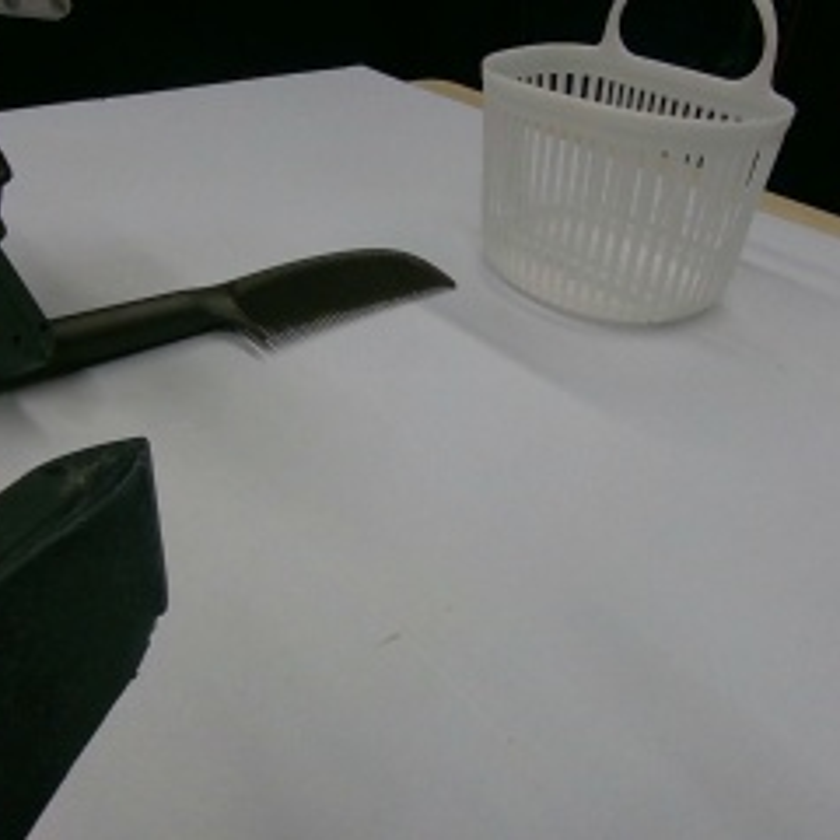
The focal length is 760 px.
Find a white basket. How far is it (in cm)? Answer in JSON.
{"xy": [631, 141], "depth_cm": 29.5}
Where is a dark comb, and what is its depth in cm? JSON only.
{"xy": [302, 295], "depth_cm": 34.4}
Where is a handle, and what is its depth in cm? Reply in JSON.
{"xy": [761, 78], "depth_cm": 33.3}
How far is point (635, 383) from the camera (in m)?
0.31
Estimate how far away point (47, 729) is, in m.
0.07
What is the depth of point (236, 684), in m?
0.19
